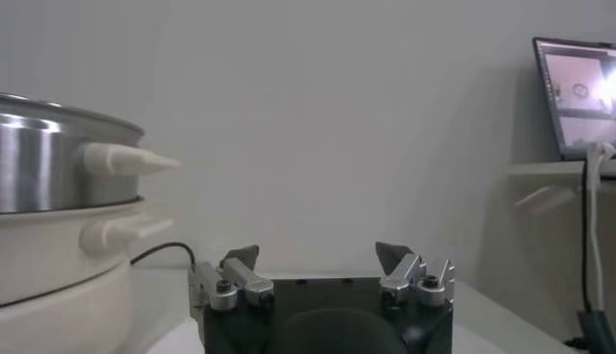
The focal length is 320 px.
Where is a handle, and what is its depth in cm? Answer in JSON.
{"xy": [110, 159], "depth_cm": 23.9}
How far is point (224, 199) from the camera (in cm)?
60.3
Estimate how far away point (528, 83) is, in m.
0.681
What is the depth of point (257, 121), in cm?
60.2
